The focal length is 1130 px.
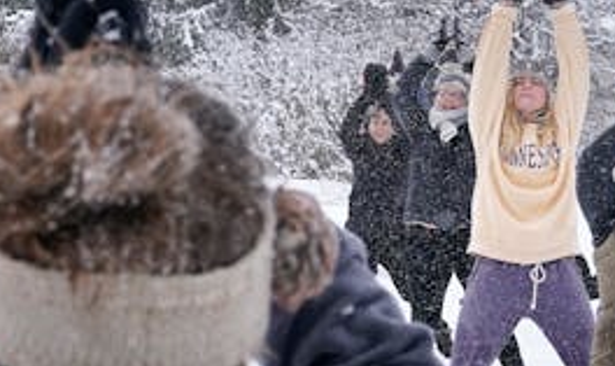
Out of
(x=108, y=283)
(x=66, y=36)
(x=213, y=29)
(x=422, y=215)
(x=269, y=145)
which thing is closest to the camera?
(x=108, y=283)

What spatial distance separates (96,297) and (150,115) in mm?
158

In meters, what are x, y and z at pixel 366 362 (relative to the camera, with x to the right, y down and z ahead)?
(0.06, 0.19, 1.18)

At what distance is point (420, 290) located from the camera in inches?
251

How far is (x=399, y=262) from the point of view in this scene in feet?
23.5

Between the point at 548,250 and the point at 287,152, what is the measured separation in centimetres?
1165

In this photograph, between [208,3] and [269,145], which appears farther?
[208,3]

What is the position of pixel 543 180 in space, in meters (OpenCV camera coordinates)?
(0.98, -0.01, 4.89)

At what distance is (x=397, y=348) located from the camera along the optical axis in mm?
1193

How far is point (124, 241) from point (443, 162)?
18.2 feet

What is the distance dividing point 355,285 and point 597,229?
8.36 feet

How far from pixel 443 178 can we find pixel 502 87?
1.61 m

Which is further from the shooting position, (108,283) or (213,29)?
(213,29)

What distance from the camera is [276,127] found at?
16698 millimetres

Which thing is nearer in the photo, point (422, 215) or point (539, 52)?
point (422, 215)

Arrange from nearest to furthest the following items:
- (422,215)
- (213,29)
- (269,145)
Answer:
(422,215)
(269,145)
(213,29)

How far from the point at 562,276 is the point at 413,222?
5.66ft

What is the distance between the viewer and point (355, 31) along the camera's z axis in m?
19.6

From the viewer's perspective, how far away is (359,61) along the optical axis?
17850 mm

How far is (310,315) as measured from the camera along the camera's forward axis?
119 centimetres

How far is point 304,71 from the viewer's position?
17.7 m

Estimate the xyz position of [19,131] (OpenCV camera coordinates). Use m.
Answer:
(-0.24, -0.04, 0.91)

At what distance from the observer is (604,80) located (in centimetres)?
1933
